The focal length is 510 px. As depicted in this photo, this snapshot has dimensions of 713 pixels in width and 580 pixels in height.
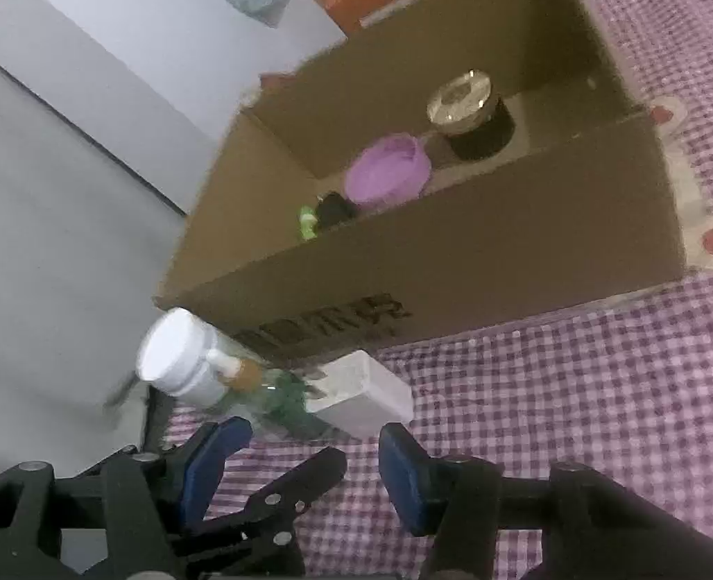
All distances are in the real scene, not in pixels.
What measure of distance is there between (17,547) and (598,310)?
0.26 meters

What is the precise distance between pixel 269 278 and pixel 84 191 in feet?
3.70

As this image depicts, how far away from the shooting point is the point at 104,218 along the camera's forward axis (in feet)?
3.96

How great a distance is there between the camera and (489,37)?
0.34 meters

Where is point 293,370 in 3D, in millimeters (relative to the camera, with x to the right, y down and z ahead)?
(-46, 59, 373)

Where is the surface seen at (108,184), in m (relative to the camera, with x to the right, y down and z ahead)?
(-0.642, -0.284, 1.225)

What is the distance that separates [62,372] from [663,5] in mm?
1274

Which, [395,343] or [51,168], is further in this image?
[51,168]

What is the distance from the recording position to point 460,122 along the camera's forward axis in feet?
1.11

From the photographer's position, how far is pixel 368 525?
0.26 metres

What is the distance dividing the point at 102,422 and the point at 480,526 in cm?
127.1

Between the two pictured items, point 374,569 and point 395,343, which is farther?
point 395,343

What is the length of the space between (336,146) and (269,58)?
1.10 meters

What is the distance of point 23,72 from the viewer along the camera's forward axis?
0.99 metres

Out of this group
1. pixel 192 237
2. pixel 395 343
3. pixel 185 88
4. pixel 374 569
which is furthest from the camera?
pixel 185 88

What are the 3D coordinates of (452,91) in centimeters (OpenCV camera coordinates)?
(7.2, -14.5, 35.5)

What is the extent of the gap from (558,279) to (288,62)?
142.3 cm

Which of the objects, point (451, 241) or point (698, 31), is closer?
point (451, 241)

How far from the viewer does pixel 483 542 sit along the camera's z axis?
0.07 m

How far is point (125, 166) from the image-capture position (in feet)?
4.15

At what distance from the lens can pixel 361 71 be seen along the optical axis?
1.267ft

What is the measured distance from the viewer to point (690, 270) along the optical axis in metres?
0.22

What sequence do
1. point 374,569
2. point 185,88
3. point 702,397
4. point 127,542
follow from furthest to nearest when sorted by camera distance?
point 185,88 > point 374,569 > point 702,397 > point 127,542
